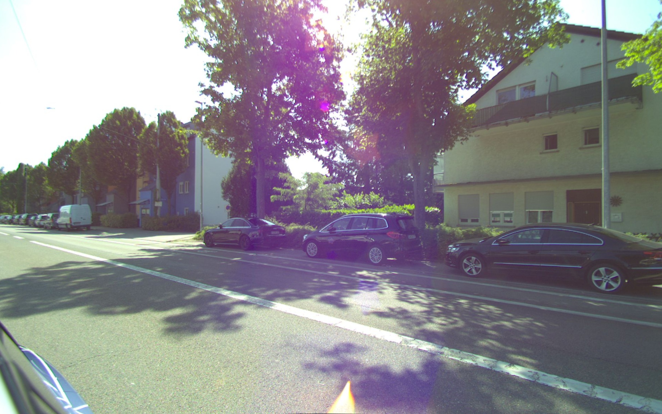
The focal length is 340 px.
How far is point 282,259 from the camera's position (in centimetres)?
1232

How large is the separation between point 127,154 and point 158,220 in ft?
36.4

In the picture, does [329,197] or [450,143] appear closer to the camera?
[450,143]

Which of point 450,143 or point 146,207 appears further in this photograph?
point 146,207

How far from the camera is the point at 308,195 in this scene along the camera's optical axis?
2338 centimetres

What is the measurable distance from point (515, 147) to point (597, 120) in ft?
11.4

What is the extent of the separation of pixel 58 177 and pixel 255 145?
47829 millimetres

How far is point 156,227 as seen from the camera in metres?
31.4

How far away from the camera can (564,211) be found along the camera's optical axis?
1603cm

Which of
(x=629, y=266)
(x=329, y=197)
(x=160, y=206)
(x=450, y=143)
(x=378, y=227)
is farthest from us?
(x=160, y=206)

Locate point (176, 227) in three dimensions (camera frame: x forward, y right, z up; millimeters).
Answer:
(32620, -14197, -1957)

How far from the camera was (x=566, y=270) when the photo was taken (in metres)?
7.59

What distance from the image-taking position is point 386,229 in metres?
10.8

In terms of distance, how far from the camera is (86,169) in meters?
44.6

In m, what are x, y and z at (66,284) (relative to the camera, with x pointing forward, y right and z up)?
(7.13, -5.39, -1.58)

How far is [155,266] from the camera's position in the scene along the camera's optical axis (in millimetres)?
9685

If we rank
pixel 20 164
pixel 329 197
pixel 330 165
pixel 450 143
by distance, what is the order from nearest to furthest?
1. pixel 450 143
2. pixel 329 197
3. pixel 330 165
4. pixel 20 164

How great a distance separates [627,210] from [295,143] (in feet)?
51.3

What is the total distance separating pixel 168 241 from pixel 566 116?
2232 centimetres

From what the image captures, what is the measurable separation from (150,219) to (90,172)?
12004 mm

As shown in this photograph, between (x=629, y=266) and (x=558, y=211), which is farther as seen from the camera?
(x=558, y=211)

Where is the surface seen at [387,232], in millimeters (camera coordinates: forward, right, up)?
(10452, 1874, -782)

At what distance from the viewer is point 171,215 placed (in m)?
37.1
